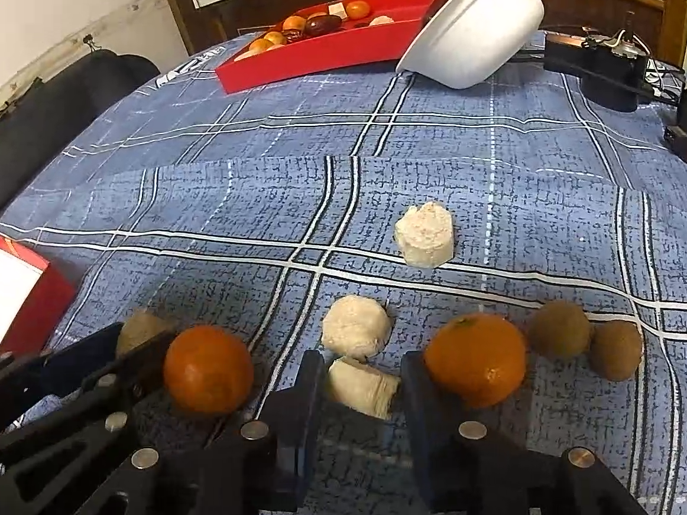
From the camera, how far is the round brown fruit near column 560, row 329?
108 mm.
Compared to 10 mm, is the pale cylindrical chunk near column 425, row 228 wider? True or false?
True.
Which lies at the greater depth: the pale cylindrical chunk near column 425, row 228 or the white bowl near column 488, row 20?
The white bowl.
